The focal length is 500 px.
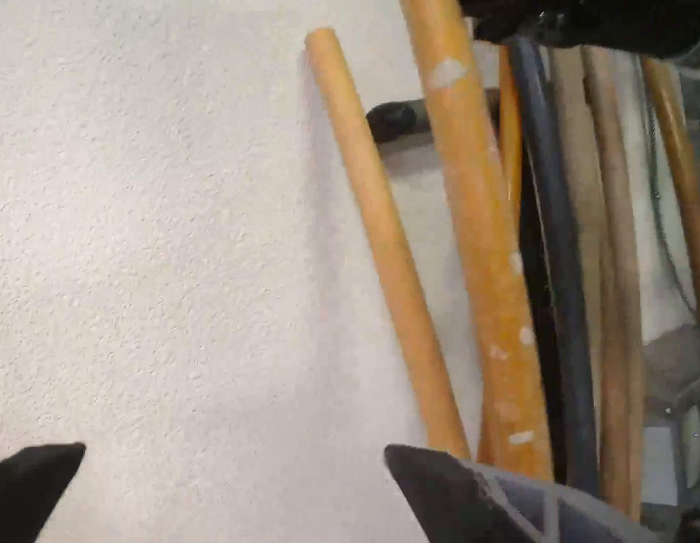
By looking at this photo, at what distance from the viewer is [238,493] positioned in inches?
17.65

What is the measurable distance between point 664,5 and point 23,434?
0.478 m

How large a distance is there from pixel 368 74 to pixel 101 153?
0.281 meters

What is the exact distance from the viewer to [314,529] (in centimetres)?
50.1

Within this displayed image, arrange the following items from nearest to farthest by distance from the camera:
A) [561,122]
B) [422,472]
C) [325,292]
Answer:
[422,472] < [325,292] < [561,122]

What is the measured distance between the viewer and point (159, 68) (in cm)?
39.8

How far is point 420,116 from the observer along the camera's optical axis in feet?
1.642

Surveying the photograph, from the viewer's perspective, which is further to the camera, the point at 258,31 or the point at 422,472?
the point at 258,31

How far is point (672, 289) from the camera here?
0.902 m

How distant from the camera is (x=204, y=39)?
0.421 m

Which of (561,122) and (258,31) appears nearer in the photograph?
(258,31)

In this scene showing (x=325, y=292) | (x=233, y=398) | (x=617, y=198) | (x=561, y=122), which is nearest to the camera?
(x=233, y=398)

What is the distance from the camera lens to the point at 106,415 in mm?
375

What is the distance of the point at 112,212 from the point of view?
0.378 metres

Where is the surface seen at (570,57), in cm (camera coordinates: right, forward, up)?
(22.6, 53.2, 21.7)

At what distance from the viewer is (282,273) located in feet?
1.545

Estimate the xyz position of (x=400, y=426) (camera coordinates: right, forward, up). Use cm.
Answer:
(6.1, 56.3, -17.1)

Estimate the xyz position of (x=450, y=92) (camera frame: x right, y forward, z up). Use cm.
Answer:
(4.1, 21.3, 7.2)

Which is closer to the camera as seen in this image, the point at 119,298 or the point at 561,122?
the point at 119,298

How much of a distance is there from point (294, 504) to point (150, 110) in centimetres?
39.8

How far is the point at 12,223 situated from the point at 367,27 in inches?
15.33

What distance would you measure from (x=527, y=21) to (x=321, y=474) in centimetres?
42.8
